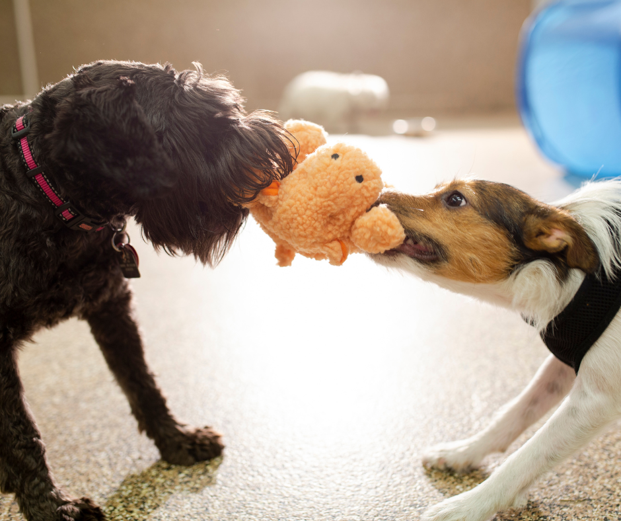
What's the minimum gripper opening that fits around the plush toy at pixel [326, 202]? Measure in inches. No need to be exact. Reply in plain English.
Edge to edge, the plush toy at pixel [326, 202] spans 5 in.
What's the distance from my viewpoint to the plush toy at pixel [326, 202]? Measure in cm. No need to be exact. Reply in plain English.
The range from the camera to the plush toy at pixel [326, 202] is 71 cm.
